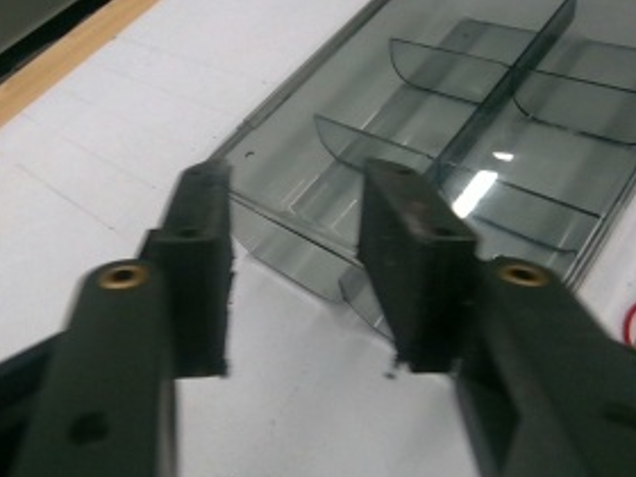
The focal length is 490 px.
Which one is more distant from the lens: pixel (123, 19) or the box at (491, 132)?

pixel (123, 19)

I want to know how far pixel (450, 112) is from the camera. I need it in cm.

24 centimetres

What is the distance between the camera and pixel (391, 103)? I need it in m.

0.25 metres

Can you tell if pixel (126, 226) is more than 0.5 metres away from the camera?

no

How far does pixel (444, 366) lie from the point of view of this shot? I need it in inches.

3 inches

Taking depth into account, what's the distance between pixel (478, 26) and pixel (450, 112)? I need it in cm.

7 centimetres

